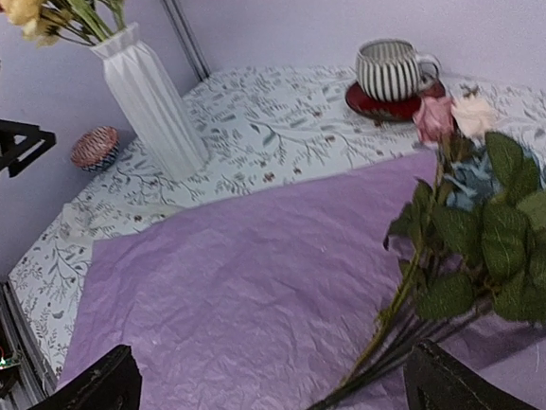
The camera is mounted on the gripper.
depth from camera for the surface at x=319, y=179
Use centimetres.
Approx. 39.6 cm.
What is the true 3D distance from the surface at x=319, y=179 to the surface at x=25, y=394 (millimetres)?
Approx. 488 mm.
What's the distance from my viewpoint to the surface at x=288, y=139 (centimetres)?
Approx. 47.5 cm.
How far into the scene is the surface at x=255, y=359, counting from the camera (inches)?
Approx. 10.3 in.
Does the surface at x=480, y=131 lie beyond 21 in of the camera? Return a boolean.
False
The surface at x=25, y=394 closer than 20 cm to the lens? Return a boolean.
False
